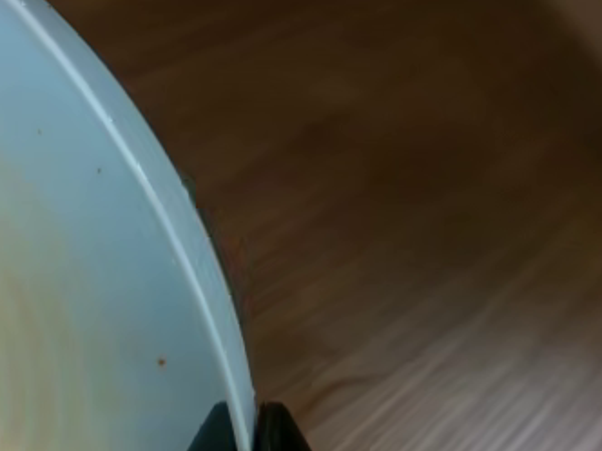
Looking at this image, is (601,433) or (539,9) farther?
(539,9)

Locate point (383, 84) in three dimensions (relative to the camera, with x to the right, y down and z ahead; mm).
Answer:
(61, -106, 446)

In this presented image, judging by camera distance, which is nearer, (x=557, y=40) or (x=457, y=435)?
(x=457, y=435)

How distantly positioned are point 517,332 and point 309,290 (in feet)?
0.51

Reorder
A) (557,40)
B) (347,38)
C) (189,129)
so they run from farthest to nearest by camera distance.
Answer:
(557,40) → (347,38) → (189,129)

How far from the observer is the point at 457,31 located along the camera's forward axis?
489mm

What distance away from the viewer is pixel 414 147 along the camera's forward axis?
439 millimetres

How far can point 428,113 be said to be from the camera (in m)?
0.45

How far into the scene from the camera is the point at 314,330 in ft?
1.21

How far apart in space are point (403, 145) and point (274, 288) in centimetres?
14.9

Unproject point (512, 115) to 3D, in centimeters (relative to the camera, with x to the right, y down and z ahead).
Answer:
(16.7, -8.8, 48.2)

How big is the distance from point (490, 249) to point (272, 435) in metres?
0.38

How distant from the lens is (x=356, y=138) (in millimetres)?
423

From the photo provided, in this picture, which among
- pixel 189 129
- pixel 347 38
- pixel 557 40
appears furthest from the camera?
pixel 557 40

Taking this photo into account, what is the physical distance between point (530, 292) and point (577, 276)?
47 millimetres

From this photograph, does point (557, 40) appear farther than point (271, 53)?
Yes

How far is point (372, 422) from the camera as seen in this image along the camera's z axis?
36.7 cm

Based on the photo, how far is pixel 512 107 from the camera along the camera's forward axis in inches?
19.10

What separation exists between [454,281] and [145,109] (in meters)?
0.24

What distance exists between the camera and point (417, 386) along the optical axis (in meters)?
0.39

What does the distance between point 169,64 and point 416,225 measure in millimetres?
202

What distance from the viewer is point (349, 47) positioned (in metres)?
0.44

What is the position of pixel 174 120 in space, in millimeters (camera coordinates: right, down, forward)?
(-83, -69, 377)
